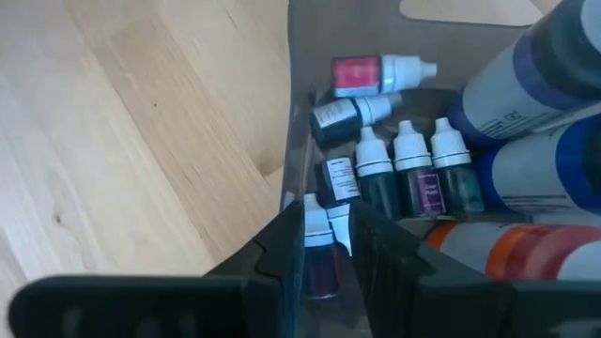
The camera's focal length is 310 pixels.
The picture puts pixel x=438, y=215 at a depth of 0.132 m.
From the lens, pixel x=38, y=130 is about 0.183 m away.
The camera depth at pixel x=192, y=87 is 0.181 m.
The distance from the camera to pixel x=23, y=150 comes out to 0.181 m.
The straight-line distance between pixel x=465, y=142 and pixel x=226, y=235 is 0.128 m.
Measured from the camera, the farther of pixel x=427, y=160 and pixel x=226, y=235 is pixel x=226, y=235.
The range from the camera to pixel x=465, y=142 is 0.141 m.
